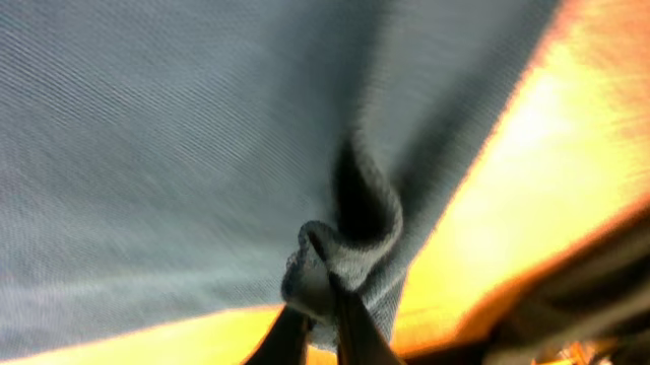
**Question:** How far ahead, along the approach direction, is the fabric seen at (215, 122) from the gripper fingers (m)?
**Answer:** 0.007

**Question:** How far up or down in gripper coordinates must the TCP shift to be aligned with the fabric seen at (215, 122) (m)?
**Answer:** 0.051 up

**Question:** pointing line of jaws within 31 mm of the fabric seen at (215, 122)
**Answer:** no

